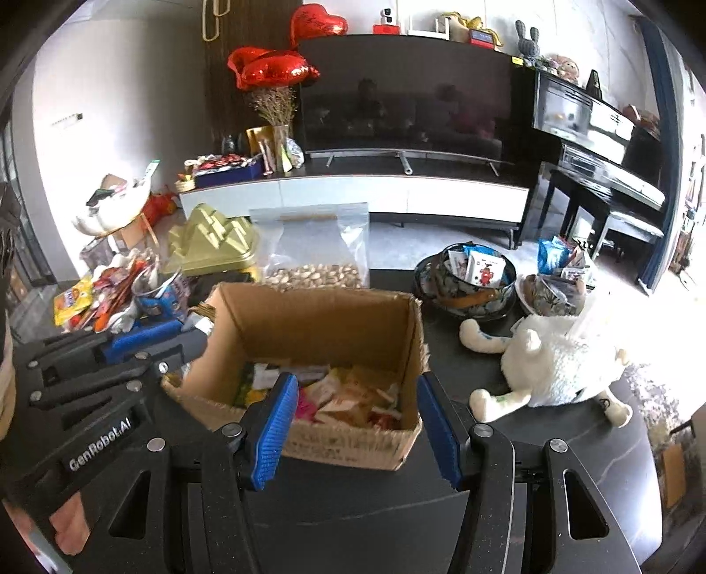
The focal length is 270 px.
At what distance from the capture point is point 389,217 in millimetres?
1368

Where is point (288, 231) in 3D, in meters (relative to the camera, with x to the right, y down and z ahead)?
(-0.117, -0.124, 0.441)

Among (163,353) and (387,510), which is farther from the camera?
(387,510)

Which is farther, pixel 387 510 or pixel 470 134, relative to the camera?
pixel 470 134

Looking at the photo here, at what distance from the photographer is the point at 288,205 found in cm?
133.0

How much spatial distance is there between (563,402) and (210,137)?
2.089 m

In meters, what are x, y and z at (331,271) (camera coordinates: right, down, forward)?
(-0.047, -0.058, 0.484)

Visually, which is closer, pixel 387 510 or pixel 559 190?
pixel 387 510

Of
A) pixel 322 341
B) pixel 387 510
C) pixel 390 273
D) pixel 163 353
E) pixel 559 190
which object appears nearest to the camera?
pixel 163 353

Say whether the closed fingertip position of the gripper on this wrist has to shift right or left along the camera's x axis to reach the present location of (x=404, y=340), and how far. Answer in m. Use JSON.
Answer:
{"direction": "right", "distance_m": 0.056}

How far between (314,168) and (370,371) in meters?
1.252

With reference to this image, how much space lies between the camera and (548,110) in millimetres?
933

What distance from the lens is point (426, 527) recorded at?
0.224 m

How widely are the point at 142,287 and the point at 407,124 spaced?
1475 millimetres

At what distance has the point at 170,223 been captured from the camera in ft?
6.305

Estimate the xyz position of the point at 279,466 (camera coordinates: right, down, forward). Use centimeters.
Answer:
(-9.7, 20.2, 28.6)

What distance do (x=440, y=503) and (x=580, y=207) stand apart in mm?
1819

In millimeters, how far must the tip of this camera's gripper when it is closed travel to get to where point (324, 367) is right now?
265

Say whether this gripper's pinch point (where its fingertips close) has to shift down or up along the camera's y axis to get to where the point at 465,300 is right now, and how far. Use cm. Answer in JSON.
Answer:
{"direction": "up", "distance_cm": 4.2}

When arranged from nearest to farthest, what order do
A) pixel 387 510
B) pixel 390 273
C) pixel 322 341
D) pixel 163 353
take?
pixel 163 353 < pixel 387 510 < pixel 322 341 < pixel 390 273

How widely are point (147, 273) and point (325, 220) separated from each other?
0.342 m

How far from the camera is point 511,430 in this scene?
0.996 feet

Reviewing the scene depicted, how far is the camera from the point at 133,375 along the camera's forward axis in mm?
82

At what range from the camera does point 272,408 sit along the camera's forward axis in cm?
9.1

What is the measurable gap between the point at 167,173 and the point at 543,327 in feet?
10.784

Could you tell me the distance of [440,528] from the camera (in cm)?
22.1

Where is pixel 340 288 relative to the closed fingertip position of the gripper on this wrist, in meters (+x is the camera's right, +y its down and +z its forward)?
(-0.019, -0.053, 0.164)
